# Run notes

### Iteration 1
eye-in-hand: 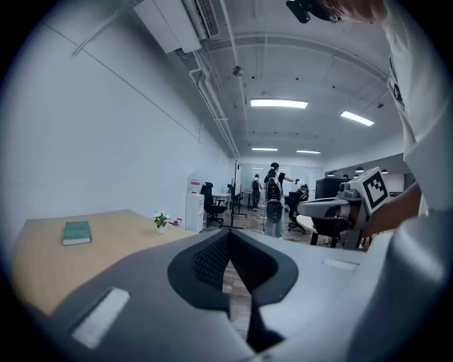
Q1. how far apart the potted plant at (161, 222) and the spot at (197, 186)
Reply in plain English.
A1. Estimated: 1.55 m.

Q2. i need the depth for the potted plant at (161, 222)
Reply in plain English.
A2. Close to 0.57 m.


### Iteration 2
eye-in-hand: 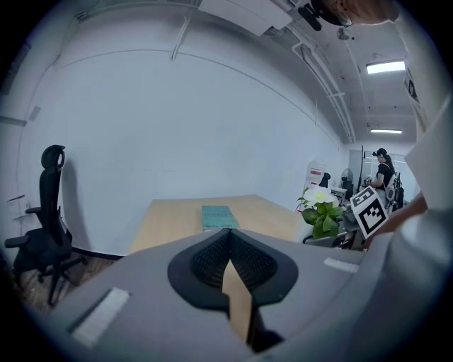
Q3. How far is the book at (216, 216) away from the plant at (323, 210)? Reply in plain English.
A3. Around 0.45 m.

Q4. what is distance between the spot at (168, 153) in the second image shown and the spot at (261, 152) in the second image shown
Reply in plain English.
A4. I get 0.92 m.

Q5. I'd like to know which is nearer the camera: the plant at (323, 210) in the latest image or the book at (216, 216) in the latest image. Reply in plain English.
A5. the plant

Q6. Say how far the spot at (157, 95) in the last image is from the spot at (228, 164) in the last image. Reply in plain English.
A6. About 0.86 m, straight-line.

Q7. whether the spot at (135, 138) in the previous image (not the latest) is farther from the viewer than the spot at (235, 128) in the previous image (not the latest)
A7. No

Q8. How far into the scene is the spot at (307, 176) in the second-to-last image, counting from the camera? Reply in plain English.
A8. Roughly 4.27 m from the viewpoint.

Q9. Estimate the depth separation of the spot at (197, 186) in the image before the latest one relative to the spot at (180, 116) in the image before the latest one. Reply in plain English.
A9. It's 0.44 m deeper.

